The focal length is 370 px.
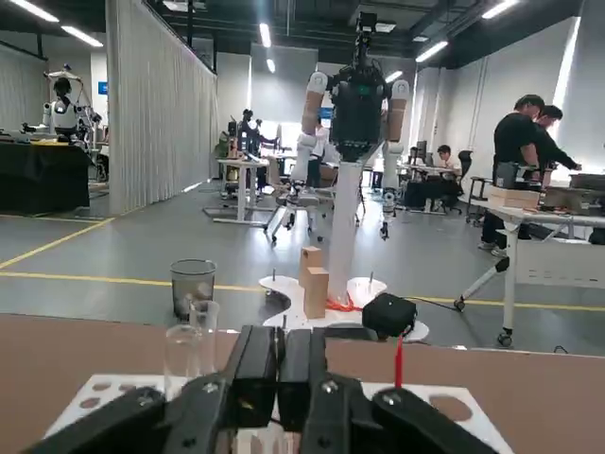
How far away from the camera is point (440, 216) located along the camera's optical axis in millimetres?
6315

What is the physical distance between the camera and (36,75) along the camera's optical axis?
657.6 centimetres

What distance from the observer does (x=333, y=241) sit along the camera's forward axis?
6.740ft

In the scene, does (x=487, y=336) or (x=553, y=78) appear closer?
(x=487, y=336)

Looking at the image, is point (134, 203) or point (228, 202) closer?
point (134, 203)

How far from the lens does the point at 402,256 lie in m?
3.644

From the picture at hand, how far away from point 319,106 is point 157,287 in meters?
1.561

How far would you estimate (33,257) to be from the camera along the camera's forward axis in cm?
276.0

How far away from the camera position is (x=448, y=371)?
1.343 ft

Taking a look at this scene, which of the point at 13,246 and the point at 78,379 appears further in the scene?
the point at 13,246

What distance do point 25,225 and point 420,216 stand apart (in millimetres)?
5355

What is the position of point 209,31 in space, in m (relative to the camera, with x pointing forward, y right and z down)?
(6.747, -1.786, -3.703)

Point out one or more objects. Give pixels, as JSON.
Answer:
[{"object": "upright glass tube", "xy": [190, 345]}, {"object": "red-tipped pin", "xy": [397, 363]}]

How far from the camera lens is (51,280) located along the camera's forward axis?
2380mm

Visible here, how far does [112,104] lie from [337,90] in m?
3.322

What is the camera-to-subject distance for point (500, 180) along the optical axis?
7.250ft

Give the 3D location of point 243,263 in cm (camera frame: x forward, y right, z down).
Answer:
(305.2, -51.7, 27.1)

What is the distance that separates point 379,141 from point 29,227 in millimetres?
3530
